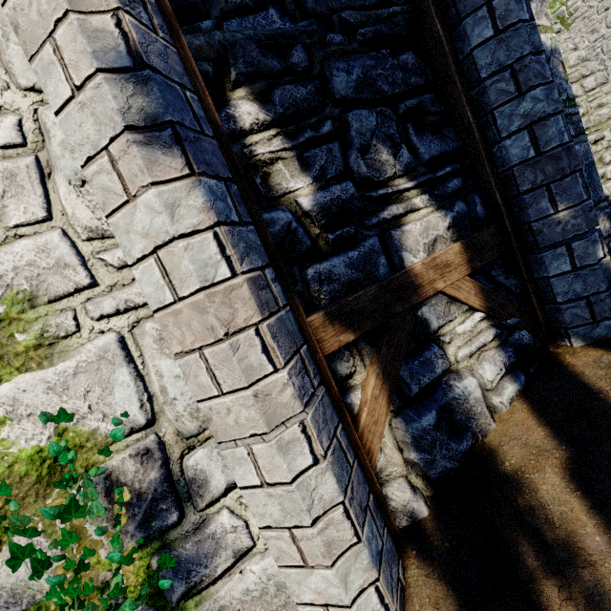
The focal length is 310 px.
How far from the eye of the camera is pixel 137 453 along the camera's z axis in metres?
1.75

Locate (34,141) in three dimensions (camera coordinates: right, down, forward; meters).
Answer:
(-1.46, -0.89, 1.65)

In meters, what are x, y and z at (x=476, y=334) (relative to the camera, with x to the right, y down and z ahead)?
(1.46, 0.25, 2.61)

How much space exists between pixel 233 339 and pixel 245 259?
0.40 meters

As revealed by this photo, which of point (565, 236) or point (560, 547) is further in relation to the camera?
point (565, 236)

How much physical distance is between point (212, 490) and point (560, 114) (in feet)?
12.5

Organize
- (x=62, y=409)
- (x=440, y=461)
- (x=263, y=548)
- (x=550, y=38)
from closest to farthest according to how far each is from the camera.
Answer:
(x=62, y=409), (x=263, y=548), (x=440, y=461), (x=550, y=38)

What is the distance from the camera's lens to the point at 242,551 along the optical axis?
193cm

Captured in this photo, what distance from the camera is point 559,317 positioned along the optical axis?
2.74 meters

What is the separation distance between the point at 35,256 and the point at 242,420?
1403 mm

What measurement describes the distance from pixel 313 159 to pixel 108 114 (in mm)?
1370

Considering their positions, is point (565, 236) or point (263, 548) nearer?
point (263, 548)

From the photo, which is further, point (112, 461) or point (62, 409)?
point (112, 461)

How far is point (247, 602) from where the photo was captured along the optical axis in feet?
6.33

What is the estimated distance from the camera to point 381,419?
2148mm

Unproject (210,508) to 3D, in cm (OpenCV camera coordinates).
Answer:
(-58, 125, 188)

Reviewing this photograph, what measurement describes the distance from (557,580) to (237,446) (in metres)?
1.75

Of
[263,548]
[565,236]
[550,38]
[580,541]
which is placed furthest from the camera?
[550,38]

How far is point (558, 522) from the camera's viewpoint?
1.74m

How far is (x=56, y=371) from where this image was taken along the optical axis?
1633 mm

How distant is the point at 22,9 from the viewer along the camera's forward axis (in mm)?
1297

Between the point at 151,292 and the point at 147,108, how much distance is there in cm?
81

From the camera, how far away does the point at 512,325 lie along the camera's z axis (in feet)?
8.87
